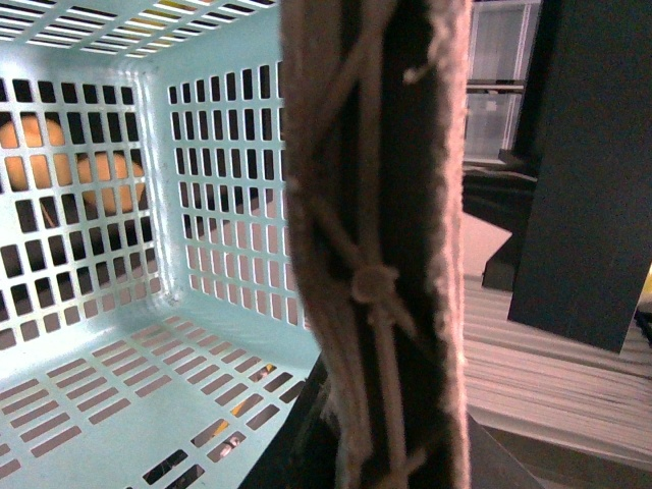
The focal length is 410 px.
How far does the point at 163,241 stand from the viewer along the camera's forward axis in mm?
356

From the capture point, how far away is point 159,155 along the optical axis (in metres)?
0.331

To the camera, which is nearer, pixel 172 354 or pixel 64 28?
pixel 64 28

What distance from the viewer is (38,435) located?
24.1 cm

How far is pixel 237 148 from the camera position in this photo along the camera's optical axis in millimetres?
286

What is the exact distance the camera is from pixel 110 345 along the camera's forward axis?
31.4 cm

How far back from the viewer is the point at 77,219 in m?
0.300

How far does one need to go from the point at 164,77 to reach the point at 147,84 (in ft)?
0.055

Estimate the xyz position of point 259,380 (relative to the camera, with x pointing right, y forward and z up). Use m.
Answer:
(-0.047, 0.288, -0.093)

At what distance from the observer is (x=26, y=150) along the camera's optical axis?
26.2 centimetres

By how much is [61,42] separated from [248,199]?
0.490 feet

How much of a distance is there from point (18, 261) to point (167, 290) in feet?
0.379

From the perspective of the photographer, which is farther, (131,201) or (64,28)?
(131,201)

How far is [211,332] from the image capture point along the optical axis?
0.332m

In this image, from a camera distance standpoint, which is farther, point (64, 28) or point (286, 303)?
point (286, 303)

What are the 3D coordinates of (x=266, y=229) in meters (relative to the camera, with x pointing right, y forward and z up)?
(-0.044, 0.301, 0.015)

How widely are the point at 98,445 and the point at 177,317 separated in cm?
12.9

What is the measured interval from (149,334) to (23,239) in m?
0.112

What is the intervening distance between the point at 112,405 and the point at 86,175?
16.9 cm

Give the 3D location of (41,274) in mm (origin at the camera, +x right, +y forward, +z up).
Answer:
(-201, 285, -18)

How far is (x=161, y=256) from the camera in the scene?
351 mm
